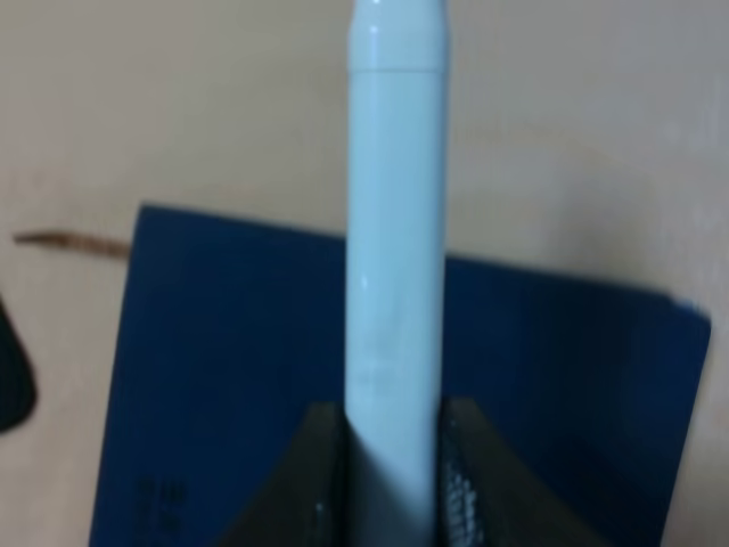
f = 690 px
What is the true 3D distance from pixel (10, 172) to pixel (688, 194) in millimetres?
The distance is about 256 mm.
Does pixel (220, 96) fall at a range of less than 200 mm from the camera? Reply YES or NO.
NO.
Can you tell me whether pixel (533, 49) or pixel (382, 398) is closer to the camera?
Pixel (382, 398) is in front.
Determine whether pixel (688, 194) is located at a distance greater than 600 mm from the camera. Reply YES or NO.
NO.
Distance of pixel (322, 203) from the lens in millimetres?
It's about 265 mm away.
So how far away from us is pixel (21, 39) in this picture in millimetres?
Pixel (21, 39) sits about 258 mm away.
